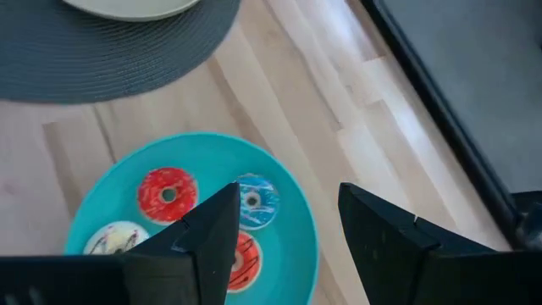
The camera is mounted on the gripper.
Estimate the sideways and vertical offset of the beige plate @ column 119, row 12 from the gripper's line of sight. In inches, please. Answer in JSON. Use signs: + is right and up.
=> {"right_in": -6.3, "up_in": 3.5}
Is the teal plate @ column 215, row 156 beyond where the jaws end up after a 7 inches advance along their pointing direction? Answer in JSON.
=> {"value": false}
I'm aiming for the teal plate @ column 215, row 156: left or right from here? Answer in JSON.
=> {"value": "left"}
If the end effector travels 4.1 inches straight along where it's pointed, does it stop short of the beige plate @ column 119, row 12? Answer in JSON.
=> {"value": true}
